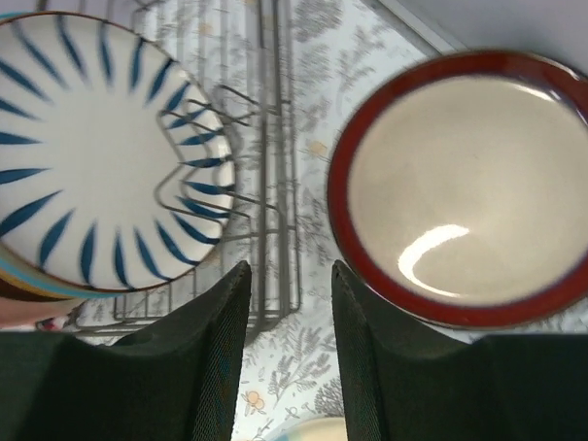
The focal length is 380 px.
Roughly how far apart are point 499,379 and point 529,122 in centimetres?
29.1

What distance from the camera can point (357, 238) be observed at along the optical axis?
296 mm

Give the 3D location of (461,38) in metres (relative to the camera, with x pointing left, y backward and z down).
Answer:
(-0.135, -0.306, -0.147)

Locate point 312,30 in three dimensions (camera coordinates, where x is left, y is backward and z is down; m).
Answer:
(-0.018, -0.362, -0.181)

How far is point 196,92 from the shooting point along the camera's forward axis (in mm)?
338

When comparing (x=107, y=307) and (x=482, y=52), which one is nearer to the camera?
(x=482, y=52)

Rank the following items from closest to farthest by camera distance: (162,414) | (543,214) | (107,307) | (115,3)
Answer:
(162,414), (543,214), (107,307), (115,3)

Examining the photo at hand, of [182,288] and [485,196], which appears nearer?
[485,196]

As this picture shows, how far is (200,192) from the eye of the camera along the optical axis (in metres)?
0.326

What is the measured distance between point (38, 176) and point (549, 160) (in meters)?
0.334

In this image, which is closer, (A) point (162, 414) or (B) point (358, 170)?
(A) point (162, 414)

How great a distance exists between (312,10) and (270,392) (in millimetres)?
351

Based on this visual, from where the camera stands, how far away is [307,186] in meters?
0.333

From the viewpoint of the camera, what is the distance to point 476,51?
27.5 cm

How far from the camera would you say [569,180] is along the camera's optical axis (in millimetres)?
255

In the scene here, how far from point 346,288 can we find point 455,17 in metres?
0.281

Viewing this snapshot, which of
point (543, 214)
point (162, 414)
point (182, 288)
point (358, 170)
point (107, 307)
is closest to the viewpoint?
point (162, 414)

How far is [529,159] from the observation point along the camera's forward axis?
0.874 ft

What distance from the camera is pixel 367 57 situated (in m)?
0.335

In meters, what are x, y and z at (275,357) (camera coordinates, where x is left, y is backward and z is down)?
(0.015, -0.315, 0.114)

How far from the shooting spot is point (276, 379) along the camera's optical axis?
0.312 meters

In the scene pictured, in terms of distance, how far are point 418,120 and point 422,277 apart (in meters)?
0.124

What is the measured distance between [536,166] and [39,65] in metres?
0.337
